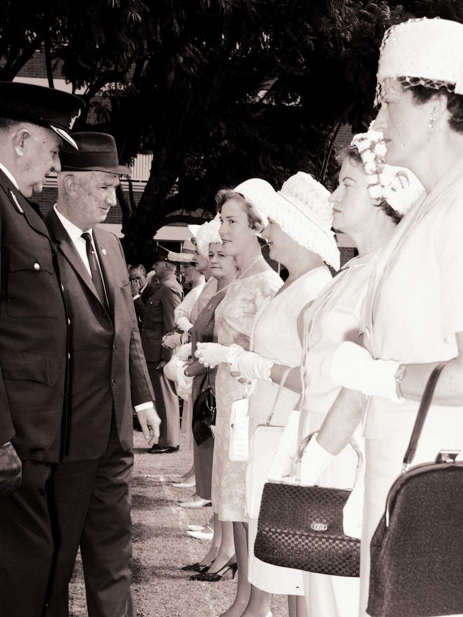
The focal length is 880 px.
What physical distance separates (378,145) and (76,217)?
5.20ft

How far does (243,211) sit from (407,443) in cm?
312

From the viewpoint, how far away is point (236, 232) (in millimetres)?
4801

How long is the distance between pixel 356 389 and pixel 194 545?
4551 mm

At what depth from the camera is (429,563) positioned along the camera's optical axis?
1640mm

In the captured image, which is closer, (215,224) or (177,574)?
(177,574)

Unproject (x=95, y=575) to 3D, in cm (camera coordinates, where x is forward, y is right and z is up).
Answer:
(368, -57, -112)

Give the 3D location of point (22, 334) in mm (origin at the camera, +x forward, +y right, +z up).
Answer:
(3049, -722, -91)

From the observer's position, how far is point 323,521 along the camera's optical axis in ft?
6.91

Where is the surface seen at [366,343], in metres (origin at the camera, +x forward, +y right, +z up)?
(1.97, 0.30, -0.08)

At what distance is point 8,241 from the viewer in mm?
3051

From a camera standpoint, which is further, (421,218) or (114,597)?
(114,597)

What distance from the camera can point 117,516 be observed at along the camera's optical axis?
12.3 ft

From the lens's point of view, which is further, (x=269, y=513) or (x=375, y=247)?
(x=375, y=247)

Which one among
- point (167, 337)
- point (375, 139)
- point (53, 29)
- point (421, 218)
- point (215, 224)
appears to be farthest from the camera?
point (53, 29)

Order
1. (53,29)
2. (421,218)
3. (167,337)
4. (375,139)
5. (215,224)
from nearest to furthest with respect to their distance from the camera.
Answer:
(421,218) → (375,139) → (215,224) → (167,337) → (53,29)

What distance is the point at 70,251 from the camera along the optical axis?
3.72 metres

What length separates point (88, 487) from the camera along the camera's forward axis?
363 cm

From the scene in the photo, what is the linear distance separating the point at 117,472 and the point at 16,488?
848 mm

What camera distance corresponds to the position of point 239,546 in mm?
4335

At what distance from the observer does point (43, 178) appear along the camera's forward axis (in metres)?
3.38

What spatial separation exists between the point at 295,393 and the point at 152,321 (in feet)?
24.6

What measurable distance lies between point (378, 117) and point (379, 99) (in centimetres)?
5
